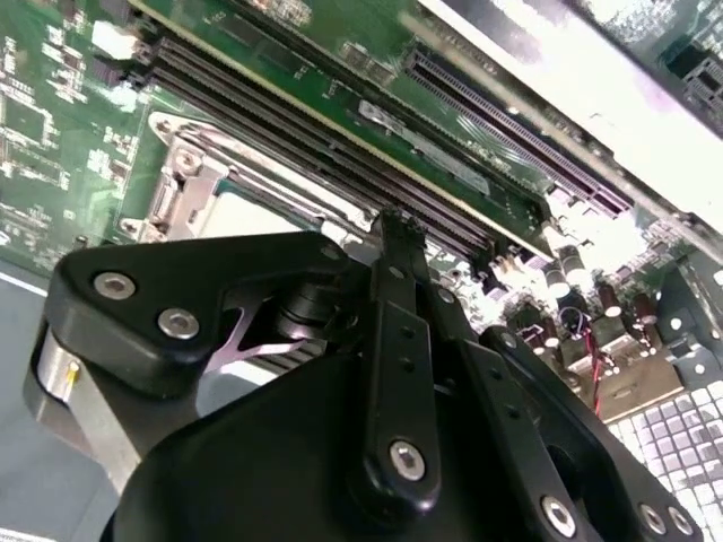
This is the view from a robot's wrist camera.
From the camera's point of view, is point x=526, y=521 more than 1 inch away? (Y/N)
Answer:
Y
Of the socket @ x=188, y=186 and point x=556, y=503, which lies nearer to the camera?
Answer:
point x=556, y=503
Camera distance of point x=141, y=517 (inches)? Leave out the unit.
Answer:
1.9
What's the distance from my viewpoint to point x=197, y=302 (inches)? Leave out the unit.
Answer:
3.0
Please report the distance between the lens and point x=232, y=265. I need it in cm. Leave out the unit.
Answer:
9.1
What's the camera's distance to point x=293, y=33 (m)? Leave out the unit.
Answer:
0.131
